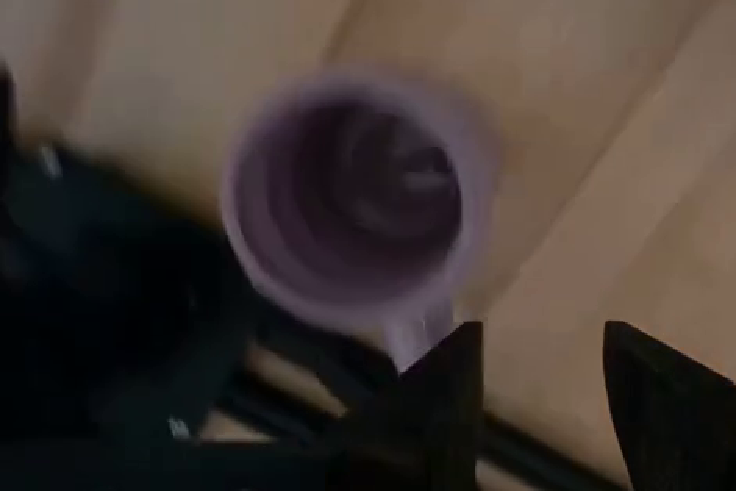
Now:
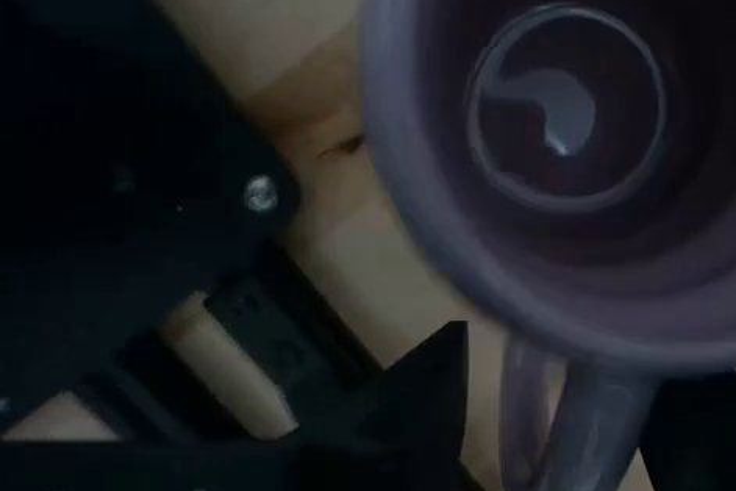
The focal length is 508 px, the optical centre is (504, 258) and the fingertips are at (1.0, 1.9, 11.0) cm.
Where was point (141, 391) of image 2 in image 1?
[247, 408]
